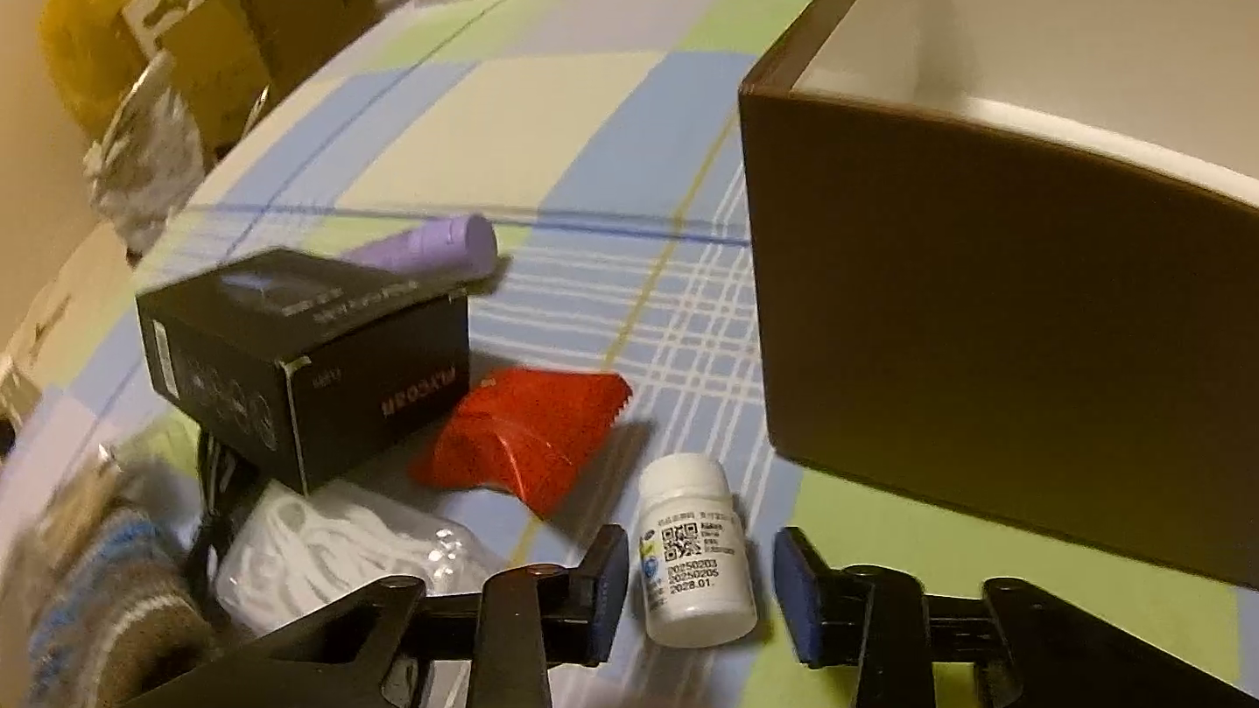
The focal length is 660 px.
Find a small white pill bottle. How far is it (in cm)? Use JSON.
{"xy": [692, 551], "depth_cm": 15.7}
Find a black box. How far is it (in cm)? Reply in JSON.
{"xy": [308, 361], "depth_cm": 15.6}
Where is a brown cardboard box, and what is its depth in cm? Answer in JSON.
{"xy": [1077, 192], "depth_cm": 9.0}
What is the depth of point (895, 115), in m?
0.096
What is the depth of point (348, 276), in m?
0.209
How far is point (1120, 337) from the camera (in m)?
0.107
